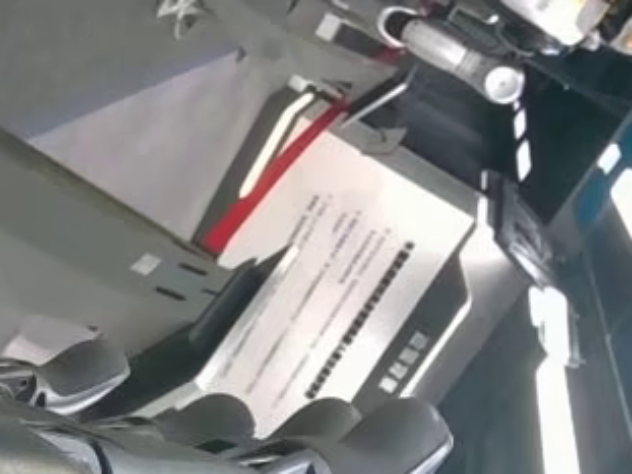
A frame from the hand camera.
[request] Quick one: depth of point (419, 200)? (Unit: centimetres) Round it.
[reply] 795
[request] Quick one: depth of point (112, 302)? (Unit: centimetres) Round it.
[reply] 132
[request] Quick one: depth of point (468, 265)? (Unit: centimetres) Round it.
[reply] 791
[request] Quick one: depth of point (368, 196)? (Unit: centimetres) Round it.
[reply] 800
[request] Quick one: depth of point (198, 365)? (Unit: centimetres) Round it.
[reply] 122
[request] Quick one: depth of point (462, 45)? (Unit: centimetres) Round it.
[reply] 210
